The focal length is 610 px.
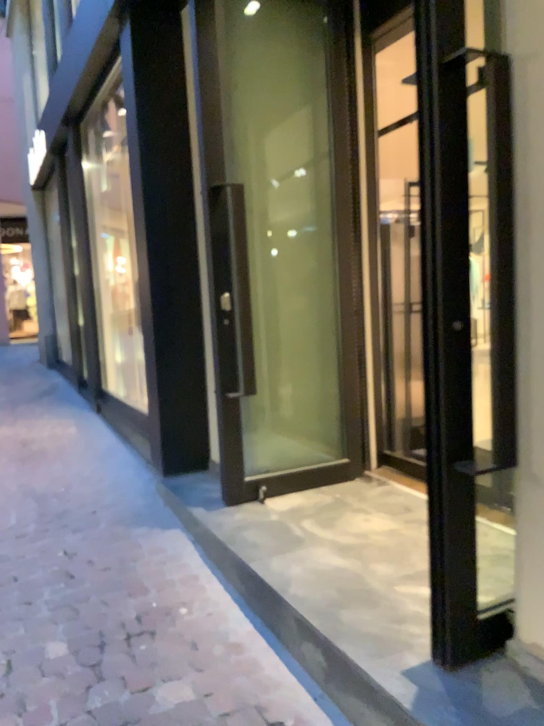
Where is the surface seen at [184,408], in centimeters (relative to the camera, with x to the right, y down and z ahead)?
(-51, 31, 358)

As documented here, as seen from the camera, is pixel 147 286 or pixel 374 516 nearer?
pixel 374 516

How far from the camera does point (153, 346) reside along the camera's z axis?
3.48 metres

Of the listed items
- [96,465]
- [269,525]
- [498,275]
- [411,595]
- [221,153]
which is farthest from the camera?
[96,465]

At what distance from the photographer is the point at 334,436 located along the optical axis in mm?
3430

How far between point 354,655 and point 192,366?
7.00 feet

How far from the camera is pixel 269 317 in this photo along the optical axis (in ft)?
10.5

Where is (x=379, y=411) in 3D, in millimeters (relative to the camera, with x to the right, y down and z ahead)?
(550, 283, 3078)

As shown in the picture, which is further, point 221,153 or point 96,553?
point 221,153

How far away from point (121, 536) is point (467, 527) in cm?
189

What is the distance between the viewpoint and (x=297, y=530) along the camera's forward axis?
2611 mm

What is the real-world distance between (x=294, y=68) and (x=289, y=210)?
0.72m

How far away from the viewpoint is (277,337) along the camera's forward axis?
3.22m

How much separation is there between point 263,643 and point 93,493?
68.8 inches

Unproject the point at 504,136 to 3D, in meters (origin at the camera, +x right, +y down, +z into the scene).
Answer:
(0.57, -0.53, 1.48)

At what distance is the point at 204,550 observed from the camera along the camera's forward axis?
276 cm

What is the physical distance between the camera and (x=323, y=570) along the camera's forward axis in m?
2.22

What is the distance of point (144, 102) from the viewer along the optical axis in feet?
11.1

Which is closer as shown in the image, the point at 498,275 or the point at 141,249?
the point at 498,275

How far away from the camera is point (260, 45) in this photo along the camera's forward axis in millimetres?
3070

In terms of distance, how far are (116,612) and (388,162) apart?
2543mm

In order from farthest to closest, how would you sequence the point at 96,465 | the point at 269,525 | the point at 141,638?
the point at 96,465 > the point at 269,525 > the point at 141,638

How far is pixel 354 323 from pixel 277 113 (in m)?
1.17
